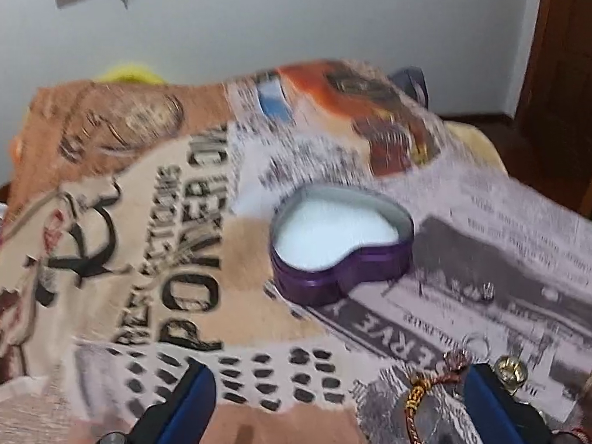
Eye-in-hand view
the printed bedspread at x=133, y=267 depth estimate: 24 cm
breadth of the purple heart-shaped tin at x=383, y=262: 10 cm
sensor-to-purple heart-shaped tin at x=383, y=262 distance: 24 cm
